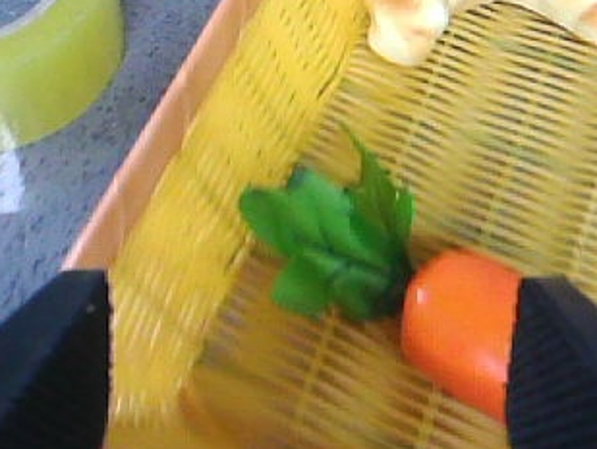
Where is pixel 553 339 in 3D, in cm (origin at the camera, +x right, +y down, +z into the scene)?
(2.7, 1.2, 10.2)

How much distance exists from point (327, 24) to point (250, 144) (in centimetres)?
6.3

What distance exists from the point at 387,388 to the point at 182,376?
6.4cm

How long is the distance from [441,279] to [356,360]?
4.2cm

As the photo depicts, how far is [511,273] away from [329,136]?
91 millimetres

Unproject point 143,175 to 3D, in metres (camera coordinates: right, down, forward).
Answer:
(-0.044, -0.014, 0.269)

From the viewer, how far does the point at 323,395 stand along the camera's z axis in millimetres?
304

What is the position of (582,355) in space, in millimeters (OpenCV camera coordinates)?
(28, 13, 95)

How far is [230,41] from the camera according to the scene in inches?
11.75

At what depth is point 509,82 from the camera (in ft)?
1.222

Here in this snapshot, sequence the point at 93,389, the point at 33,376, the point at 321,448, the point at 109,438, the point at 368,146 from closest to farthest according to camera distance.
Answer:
the point at 33,376 → the point at 93,389 → the point at 109,438 → the point at 321,448 → the point at 368,146

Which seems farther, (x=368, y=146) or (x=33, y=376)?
(x=368, y=146)

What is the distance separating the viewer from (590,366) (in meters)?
0.093

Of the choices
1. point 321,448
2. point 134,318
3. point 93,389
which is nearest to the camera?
point 93,389

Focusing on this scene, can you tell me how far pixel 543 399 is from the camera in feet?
0.347

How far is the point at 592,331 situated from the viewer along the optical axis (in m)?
0.100

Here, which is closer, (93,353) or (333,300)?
(93,353)

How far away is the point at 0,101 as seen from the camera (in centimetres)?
33.6

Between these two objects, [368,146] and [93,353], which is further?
[368,146]

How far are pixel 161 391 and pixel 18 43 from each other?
0.130 m

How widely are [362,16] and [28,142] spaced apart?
139mm

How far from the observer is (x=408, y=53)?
1.135 ft

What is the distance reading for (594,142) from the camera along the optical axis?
36.1 cm
